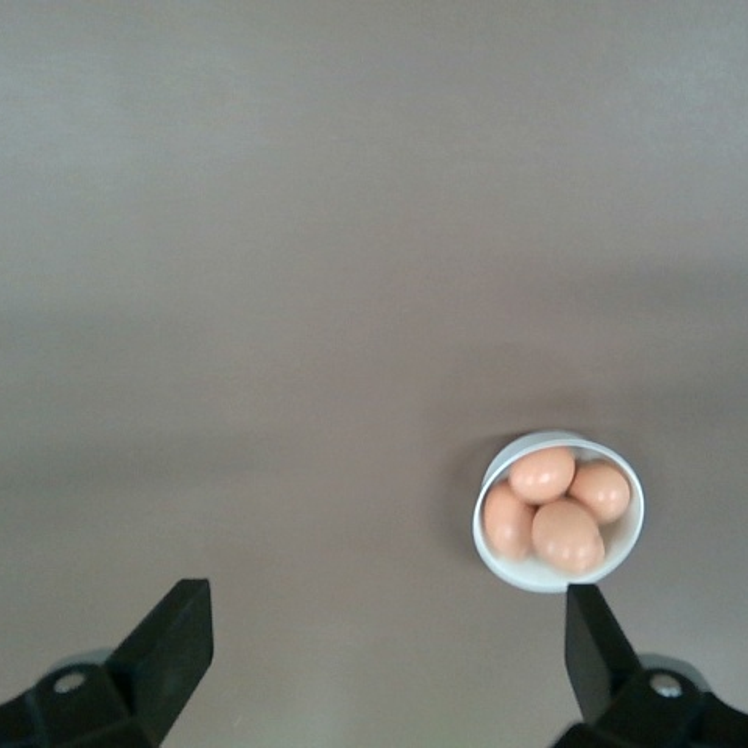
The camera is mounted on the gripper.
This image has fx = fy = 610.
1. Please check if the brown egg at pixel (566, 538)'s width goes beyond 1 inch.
yes
